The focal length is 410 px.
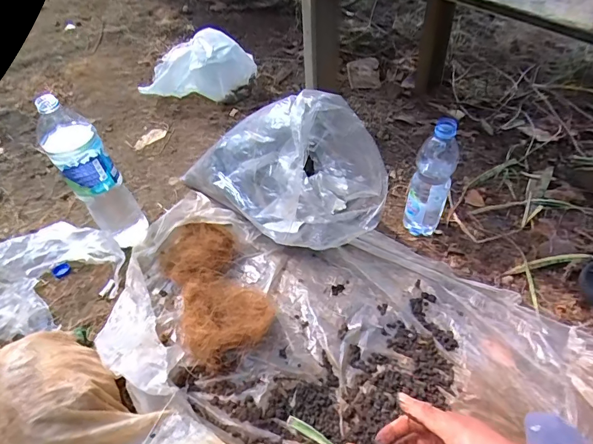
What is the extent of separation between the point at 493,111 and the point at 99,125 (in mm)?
1056

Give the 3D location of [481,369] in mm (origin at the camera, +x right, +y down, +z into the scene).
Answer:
(277, 221, 621)

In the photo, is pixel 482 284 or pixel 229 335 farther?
pixel 482 284

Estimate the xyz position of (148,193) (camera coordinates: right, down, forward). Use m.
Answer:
(-0.336, -0.066, 0.944)

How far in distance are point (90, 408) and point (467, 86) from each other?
110.2 centimetres

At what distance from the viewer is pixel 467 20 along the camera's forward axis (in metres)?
1.269

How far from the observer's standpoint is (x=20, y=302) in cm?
68.7

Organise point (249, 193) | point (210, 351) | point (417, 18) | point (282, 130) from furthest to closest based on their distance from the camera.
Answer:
point (417, 18) → point (249, 193) → point (282, 130) → point (210, 351)

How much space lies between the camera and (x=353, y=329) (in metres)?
0.670

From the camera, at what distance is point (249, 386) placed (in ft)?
2.037

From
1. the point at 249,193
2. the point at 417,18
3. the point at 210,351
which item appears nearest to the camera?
the point at 210,351

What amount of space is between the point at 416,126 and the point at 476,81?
0.838 ft

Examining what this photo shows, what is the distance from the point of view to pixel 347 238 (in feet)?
2.186

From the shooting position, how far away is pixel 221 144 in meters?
0.820

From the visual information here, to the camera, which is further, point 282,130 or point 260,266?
point 260,266

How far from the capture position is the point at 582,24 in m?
0.424

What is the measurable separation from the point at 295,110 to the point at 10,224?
28.16 inches

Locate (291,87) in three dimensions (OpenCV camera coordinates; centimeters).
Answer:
(-1.5, -41.2, 127.0)

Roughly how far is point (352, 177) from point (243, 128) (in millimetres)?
227

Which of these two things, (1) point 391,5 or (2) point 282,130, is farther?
(1) point 391,5

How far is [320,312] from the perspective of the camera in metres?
0.693

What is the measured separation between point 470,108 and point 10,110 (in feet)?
4.360

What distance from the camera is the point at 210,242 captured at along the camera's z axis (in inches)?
29.29
